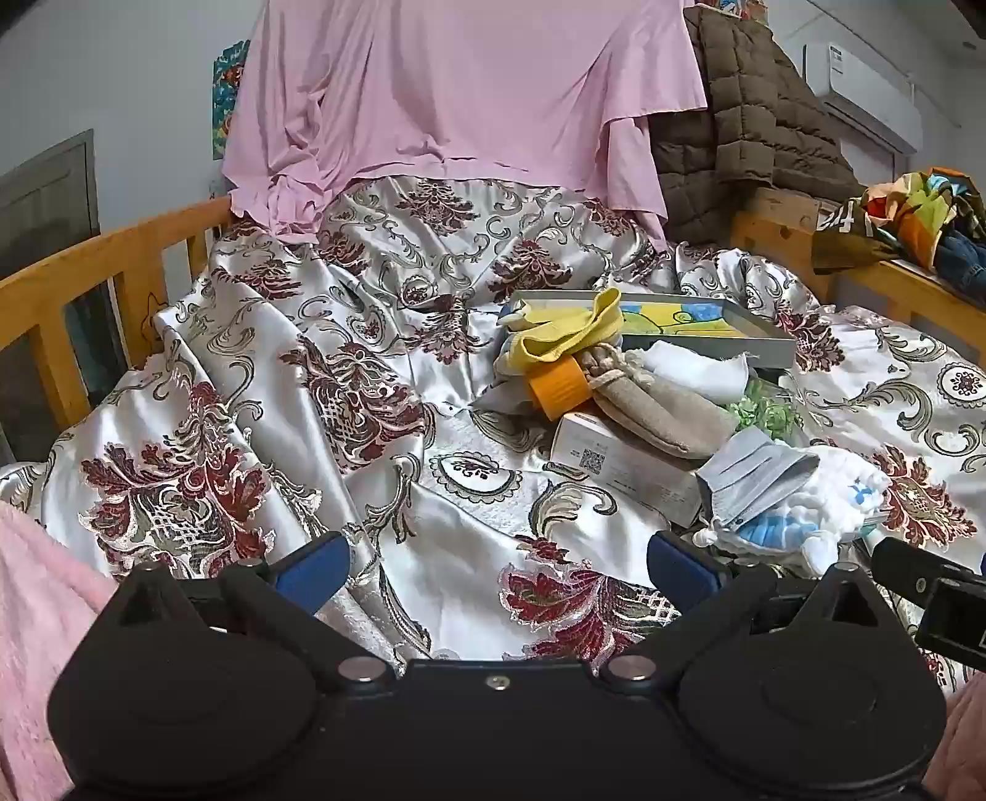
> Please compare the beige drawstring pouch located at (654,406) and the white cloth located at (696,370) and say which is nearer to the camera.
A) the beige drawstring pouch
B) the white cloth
A
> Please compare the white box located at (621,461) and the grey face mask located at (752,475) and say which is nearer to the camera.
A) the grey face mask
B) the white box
A
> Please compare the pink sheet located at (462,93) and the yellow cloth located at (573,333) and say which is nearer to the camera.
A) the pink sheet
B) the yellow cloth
B
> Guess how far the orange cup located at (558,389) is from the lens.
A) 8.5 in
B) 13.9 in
B
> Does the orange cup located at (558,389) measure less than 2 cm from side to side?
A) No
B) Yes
A
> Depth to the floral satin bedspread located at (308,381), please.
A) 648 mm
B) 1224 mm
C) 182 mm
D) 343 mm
D
